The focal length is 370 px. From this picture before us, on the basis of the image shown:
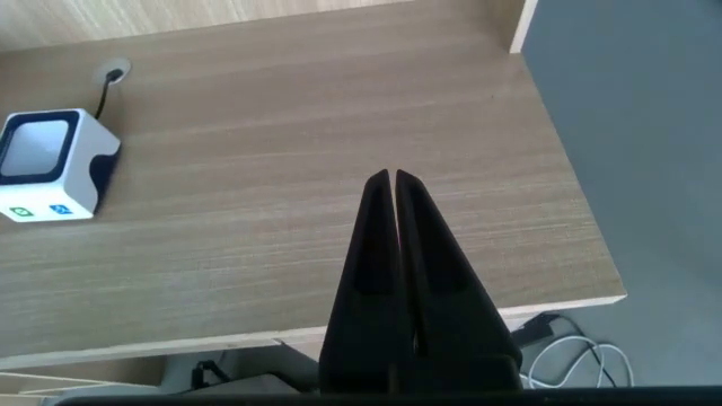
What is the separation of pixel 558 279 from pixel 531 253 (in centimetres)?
3.1

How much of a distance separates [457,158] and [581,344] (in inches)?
30.43

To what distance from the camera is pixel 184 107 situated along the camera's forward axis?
0.468 m

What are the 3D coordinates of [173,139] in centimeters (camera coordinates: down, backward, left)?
(-7.5, -44.2, 22.5)

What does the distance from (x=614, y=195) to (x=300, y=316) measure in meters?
1.131

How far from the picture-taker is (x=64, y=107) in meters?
0.481

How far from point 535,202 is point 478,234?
0.070 meters

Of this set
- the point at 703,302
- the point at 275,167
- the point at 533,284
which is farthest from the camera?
the point at 703,302

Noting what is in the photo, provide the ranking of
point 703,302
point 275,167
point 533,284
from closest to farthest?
point 533,284 < point 275,167 < point 703,302

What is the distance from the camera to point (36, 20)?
534mm

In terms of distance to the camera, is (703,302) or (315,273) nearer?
(315,273)

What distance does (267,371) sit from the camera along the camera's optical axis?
35.90 inches

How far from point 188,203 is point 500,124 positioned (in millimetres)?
356

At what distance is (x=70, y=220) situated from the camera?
0.391 m

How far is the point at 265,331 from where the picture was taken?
0.319 metres

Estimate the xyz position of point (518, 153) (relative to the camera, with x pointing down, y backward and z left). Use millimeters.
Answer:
(-52, -398, -171)

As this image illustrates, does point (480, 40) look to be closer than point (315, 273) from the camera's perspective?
No

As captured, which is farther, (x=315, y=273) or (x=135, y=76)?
(x=135, y=76)

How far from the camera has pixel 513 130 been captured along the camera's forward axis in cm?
41.5

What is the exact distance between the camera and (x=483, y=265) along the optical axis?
1.108 feet

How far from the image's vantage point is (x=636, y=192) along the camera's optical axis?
1.101 metres

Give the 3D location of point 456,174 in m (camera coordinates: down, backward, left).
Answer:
(-0.029, -0.389, -0.101)

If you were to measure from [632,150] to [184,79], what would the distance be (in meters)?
1.285
